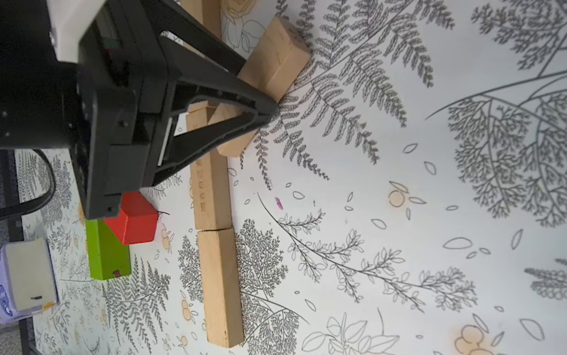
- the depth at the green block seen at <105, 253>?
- around 33.4 cm
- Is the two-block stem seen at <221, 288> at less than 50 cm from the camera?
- yes
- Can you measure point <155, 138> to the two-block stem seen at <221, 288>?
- around 11.5 cm
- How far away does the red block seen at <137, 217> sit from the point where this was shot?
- around 29.8 cm
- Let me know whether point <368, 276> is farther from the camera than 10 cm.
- yes
